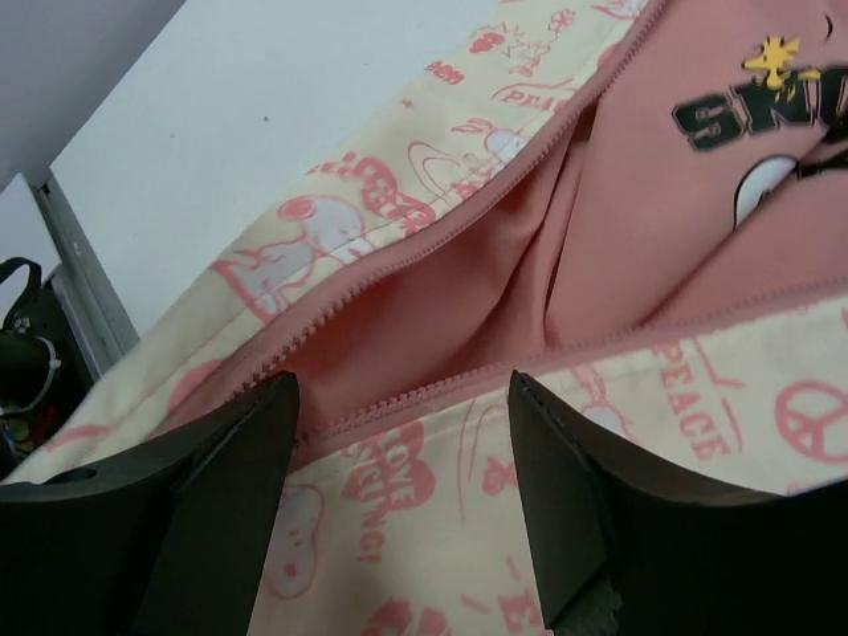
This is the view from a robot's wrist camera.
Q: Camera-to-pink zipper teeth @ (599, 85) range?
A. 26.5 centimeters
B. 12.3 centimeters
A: A
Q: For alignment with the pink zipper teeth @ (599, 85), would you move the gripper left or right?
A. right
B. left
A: A
